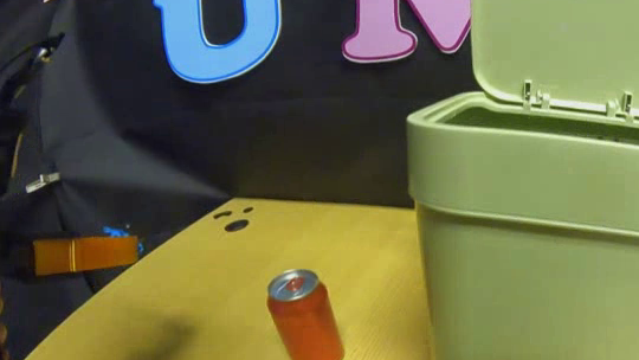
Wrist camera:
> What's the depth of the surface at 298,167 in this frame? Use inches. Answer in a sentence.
Looking through the camera, the surface at 298,167 is about 30.4 inches away.
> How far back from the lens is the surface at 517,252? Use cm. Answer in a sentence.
From the viewpoint of this photo, the surface at 517,252 is 16.2 centimeters away.
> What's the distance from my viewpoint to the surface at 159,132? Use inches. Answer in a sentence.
The range from the camera to the surface at 159,132 is 34.5 inches.
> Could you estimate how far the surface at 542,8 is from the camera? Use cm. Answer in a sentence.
The distance between the lens and the surface at 542,8 is 26.1 centimeters.
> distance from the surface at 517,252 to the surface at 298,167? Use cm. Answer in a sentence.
As the crow flies, the surface at 517,252 to the surface at 298,167 is 63.0 centimeters.
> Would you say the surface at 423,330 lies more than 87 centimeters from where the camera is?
no
